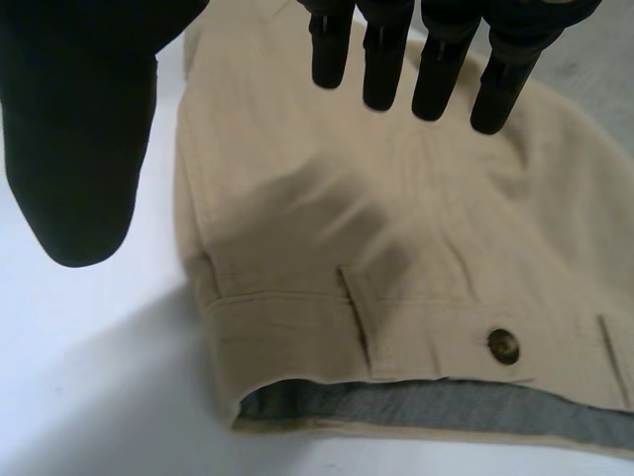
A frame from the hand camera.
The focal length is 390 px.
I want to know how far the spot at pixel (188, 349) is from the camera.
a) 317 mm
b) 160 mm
b)
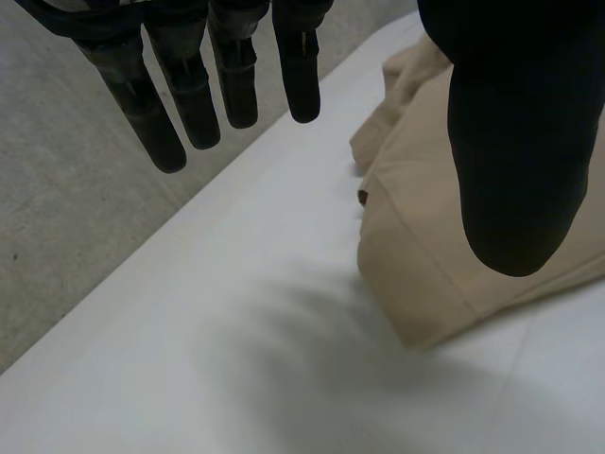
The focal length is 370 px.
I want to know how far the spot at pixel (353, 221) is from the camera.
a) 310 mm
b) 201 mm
a)
